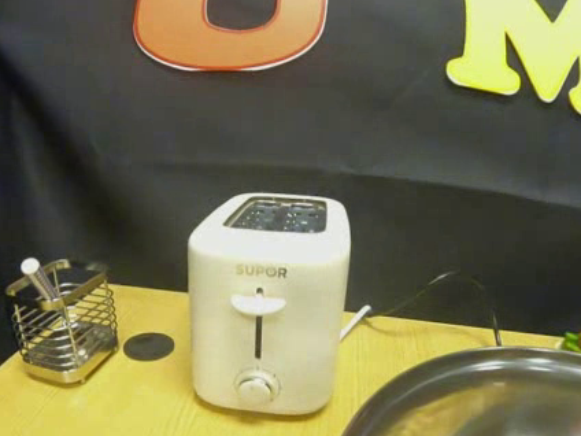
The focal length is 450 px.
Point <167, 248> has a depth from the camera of 613 mm.
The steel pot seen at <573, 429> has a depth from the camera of 210 mm.
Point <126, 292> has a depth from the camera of 551 mm.
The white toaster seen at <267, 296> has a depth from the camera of 293 mm.
